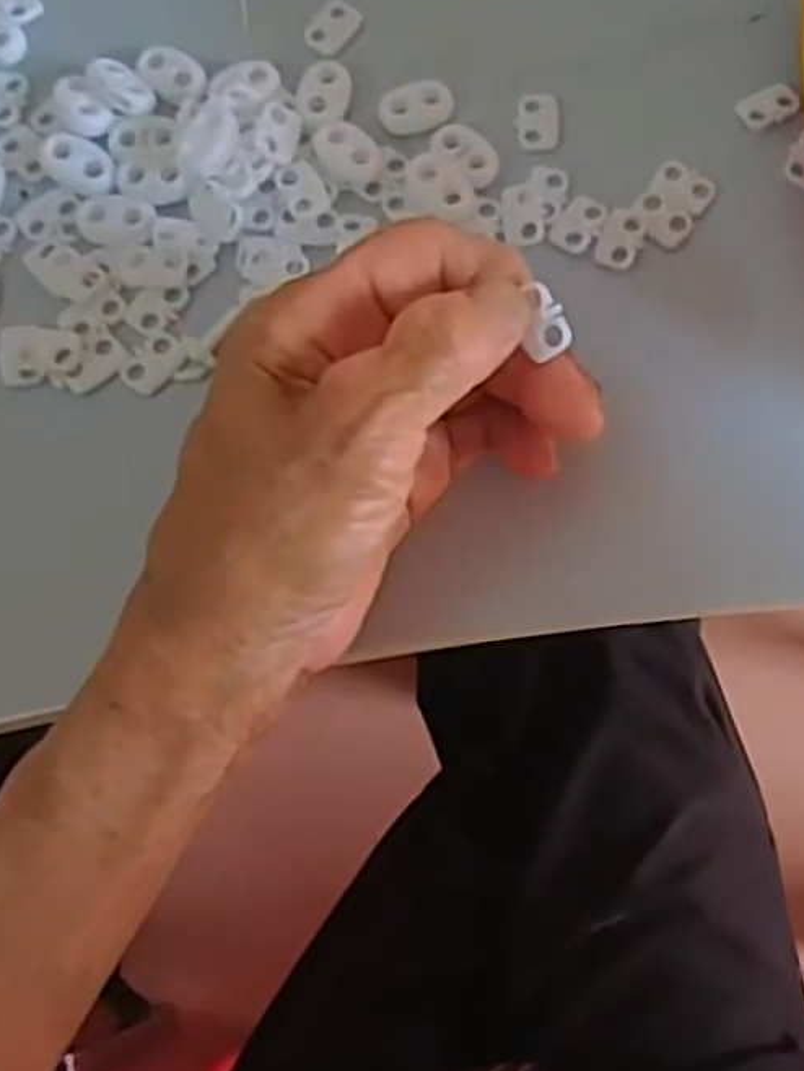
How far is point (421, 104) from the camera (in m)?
0.33
